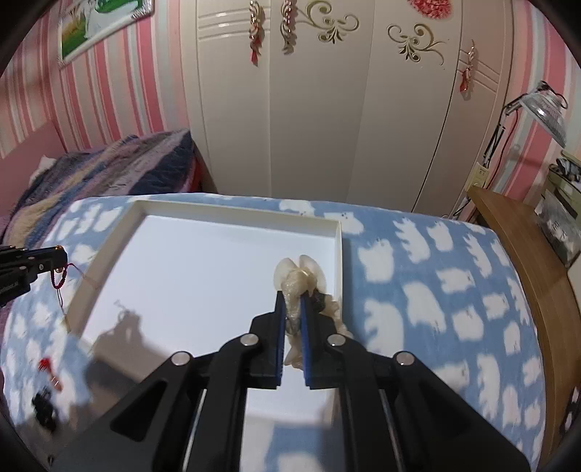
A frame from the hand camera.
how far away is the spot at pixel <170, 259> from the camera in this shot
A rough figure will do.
0.27 meters
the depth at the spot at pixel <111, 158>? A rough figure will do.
0.94 meters
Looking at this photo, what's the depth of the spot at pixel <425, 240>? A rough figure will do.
0.31 meters
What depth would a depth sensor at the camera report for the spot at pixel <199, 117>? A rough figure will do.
0.87 meters
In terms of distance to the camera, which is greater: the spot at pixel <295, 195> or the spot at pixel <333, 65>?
the spot at pixel <295, 195>
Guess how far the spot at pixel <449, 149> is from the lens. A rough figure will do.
0.85 meters
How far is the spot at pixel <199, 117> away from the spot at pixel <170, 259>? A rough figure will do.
0.88 meters
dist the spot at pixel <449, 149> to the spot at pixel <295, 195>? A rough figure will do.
0.87 meters
